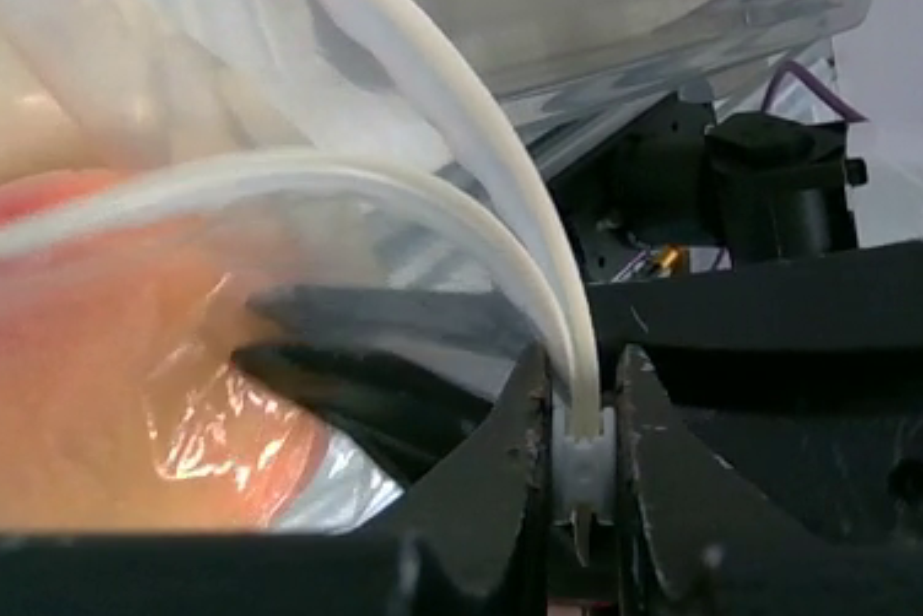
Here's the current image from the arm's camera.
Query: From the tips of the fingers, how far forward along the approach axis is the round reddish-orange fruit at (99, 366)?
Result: 1.9 cm
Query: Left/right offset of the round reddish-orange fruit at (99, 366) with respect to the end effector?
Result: Left: 9.5 cm
